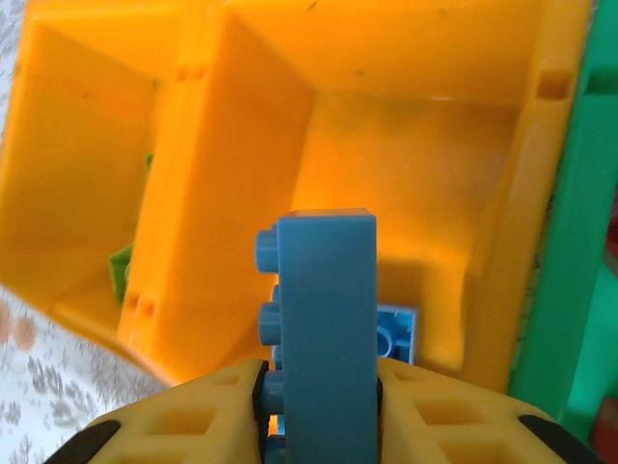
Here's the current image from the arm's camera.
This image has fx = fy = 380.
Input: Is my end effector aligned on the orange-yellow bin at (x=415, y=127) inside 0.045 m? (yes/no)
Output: No
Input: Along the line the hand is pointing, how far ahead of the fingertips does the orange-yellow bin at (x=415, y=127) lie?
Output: 0.111 m from the fingertips.
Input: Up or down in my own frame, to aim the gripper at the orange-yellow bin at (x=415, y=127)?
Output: It's up in the gripper's frame.
